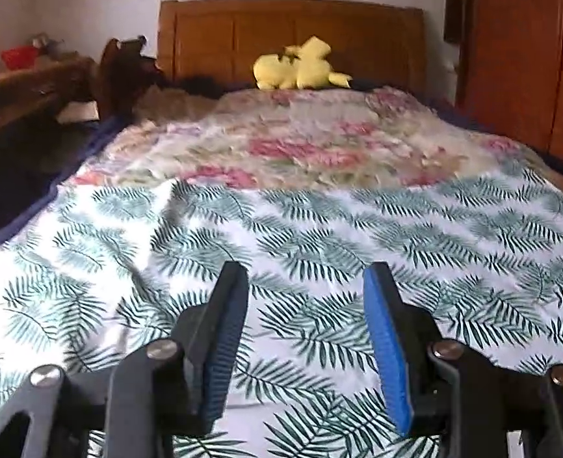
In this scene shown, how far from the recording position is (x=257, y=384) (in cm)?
41.9

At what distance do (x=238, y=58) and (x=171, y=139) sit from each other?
0.887 metres

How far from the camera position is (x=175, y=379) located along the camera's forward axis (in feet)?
0.278

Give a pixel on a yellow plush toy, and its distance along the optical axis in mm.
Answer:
[299,64], 1852 mm

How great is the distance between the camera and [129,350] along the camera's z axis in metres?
0.450

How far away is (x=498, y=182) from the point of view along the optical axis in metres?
0.903

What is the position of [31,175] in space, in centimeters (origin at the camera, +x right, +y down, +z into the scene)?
(-97.8, -17.2, 132.8)

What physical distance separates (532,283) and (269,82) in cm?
156.2

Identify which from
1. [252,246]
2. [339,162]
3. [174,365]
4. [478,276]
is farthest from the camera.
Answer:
[339,162]

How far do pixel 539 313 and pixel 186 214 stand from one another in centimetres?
67.6

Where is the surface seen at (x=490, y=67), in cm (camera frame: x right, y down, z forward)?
(94.8, -70.8, 151.8)

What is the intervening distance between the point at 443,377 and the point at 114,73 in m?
1.546

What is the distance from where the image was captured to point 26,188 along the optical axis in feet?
4.295

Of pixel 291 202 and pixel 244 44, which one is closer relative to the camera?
pixel 291 202

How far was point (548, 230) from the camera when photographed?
27.34 inches

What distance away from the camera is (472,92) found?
171.7 cm

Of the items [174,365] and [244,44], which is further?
[244,44]

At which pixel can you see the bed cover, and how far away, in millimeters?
(312, 220), 806 millimeters

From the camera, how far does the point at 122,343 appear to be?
45.8cm
